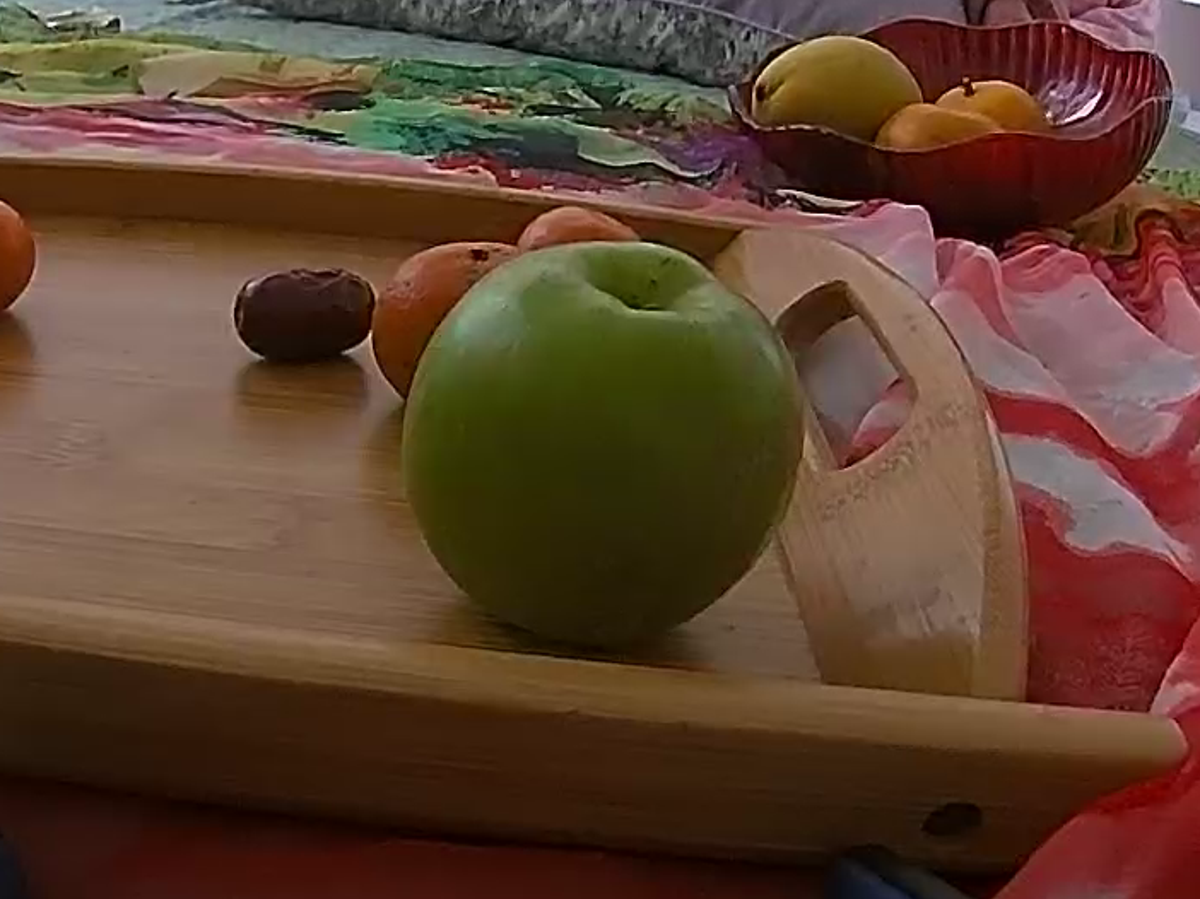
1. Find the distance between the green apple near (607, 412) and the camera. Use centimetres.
About 16.2 cm
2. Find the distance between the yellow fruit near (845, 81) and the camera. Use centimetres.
About 53.1 cm
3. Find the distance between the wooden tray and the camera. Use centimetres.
About 20.4 cm
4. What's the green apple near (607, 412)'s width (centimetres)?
About 5.4 cm
